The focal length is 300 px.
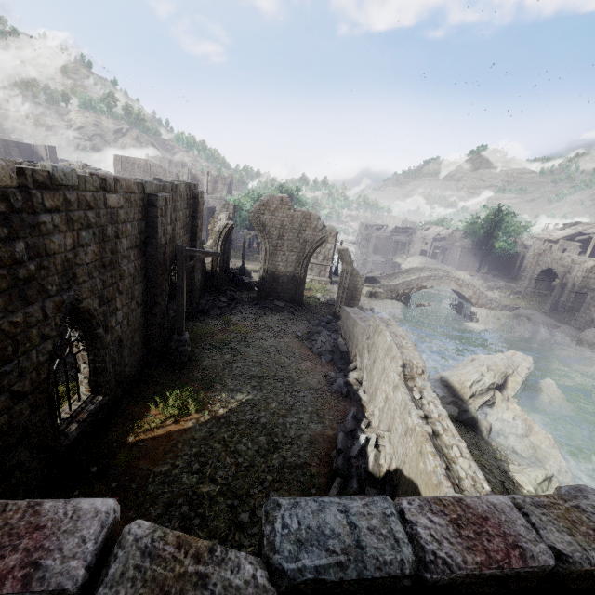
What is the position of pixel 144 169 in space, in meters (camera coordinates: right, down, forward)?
(-28.56, -23.87, 55.56)

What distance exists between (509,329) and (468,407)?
24.2 meters

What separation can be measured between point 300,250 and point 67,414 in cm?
1603

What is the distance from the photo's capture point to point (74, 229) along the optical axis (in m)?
6.45

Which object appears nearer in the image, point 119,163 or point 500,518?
point 500,518

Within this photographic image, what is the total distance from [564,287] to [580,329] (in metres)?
6.79

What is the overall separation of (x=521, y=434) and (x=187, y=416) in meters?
14.9

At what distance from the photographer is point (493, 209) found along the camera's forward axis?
2044 inches

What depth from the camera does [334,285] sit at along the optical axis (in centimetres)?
3250

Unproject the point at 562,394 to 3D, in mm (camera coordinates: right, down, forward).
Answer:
(16645, 6092, 18656)

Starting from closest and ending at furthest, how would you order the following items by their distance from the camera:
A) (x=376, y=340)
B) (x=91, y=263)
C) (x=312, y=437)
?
(x=91, y=263) < (x=312, y=437) < (x=376, y=340)

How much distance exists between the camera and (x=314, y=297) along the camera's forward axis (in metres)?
24.7

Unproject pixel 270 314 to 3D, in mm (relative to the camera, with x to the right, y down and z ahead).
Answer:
(-1819, 1141, 19734)

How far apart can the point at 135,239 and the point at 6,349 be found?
5.18 m

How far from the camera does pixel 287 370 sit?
12641mm

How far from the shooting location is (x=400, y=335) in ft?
34.9

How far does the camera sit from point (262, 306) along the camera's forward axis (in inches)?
827

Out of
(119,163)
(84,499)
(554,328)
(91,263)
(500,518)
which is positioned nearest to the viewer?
(84,499)

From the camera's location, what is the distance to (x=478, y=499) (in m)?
1.34

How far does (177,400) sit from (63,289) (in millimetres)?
5067

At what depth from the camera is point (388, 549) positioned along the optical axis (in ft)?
3.56

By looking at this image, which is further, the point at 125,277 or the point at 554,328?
the point at 554,328

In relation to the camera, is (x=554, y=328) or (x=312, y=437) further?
(x=554, y=328)
